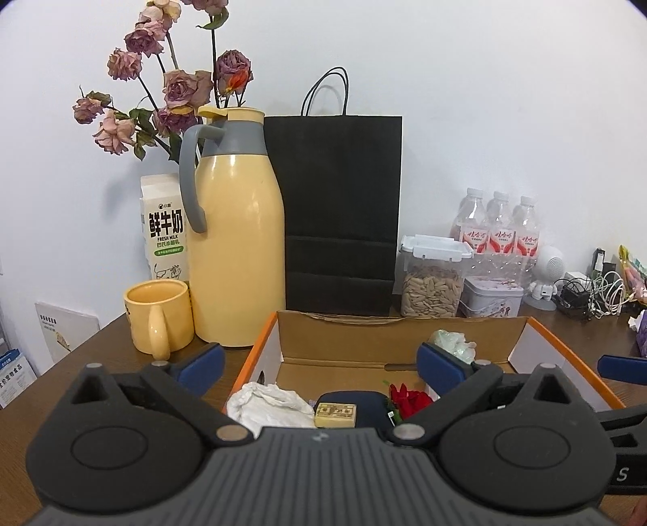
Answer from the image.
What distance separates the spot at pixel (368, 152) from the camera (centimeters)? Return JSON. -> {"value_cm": 44.1}
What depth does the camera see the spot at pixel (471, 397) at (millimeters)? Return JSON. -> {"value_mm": 71}
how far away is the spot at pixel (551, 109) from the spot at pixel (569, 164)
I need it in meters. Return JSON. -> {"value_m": 0.133}
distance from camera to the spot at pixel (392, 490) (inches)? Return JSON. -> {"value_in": 1.6}
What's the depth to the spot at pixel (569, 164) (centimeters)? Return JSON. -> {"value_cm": 48.9}
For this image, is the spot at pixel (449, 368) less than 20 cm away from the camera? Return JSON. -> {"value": true}
